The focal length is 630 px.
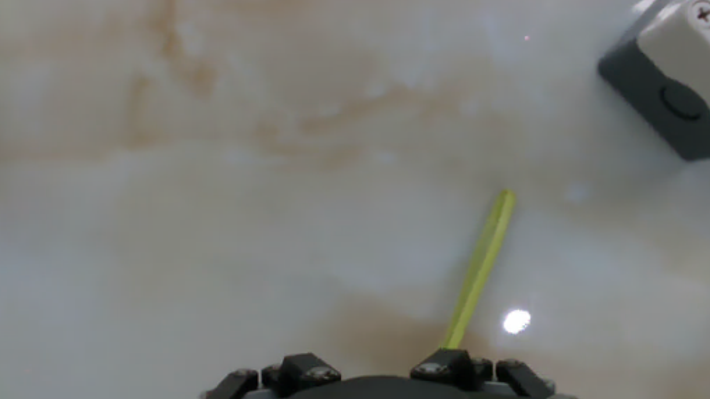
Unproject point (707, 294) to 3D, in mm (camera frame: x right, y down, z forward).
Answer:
(183, 49, 321)

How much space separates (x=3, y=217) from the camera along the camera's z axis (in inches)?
11.92

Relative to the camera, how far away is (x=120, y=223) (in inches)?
12.04

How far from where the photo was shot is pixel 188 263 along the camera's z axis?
306 millimetres

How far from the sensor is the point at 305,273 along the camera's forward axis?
309 mm

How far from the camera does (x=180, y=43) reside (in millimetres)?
312

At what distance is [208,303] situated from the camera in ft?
1.003

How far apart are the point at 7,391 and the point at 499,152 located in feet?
0.857

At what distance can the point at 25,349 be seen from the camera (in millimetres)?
300

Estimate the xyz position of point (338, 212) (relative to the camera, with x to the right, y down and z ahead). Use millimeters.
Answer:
(-8, 6, 312)

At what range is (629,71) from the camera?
0.986 ft

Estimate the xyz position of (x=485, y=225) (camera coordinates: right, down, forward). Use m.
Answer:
(0.066, 0.013, 0.315)

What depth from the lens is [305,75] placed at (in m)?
0.315

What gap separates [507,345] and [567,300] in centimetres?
3.8

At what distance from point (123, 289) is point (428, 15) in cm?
20.2

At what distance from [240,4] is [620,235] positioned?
225mm

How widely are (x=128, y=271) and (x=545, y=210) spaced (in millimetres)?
207

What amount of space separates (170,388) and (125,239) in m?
0.074
